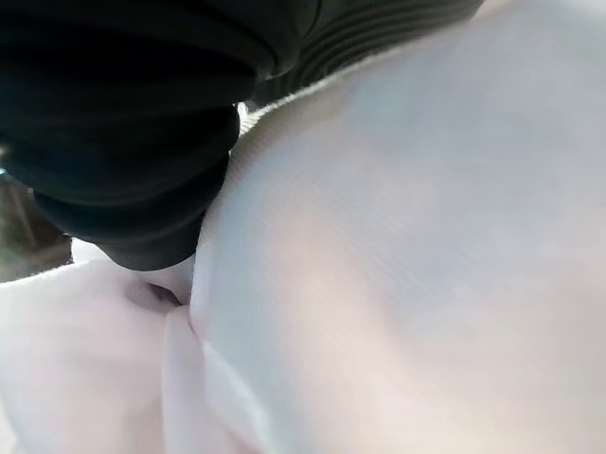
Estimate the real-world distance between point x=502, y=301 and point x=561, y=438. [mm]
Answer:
41 millimeters
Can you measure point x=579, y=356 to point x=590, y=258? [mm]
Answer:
25 millimeters
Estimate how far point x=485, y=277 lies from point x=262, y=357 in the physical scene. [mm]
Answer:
66 millimeters
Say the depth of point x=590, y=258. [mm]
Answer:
76 millimeters
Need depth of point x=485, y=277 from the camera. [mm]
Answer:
80 millimeters
